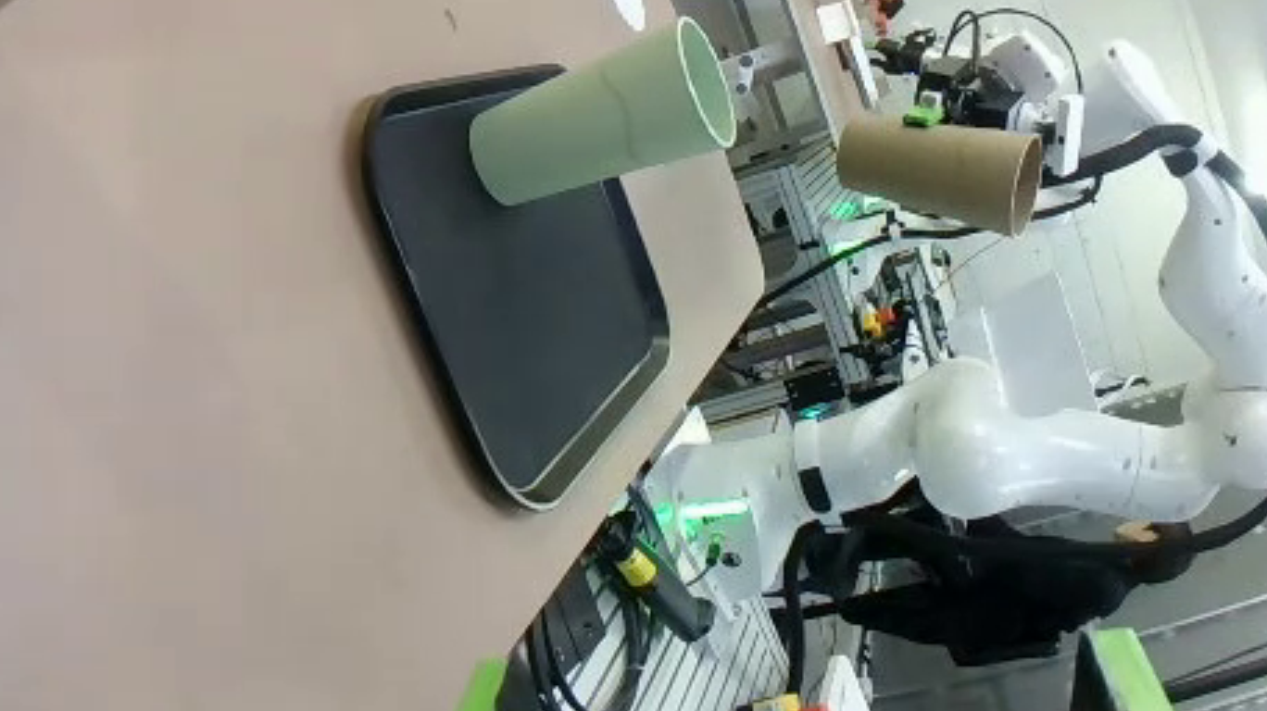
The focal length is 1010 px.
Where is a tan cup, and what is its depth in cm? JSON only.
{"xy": [976, 179], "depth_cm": 77.9}
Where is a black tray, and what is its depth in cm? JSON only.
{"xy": [537, 304], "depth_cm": 66.7}
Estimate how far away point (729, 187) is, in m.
1.205
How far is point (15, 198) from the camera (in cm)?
29.1
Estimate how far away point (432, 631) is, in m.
0.463
